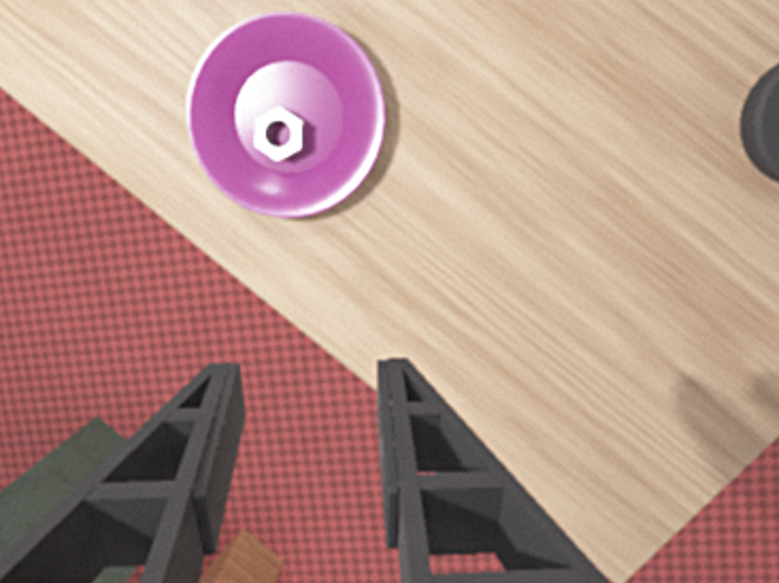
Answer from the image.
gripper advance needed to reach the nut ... 28.9 cm
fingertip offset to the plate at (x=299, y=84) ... Left 2.6 cm, up 0.8 cm, forward 30.8 cm
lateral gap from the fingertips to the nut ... Left 4.9 cm
